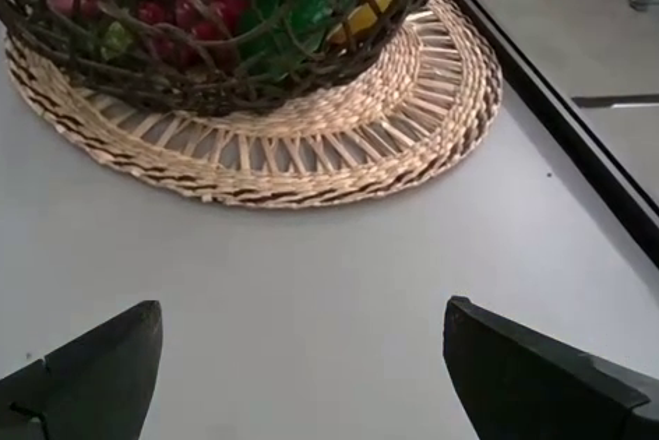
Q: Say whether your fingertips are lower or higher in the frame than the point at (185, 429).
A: Higher
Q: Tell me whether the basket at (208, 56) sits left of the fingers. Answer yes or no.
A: Yes
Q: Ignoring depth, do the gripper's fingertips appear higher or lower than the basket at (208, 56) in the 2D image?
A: Lower
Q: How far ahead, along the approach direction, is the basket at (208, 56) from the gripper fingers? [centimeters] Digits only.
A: 13
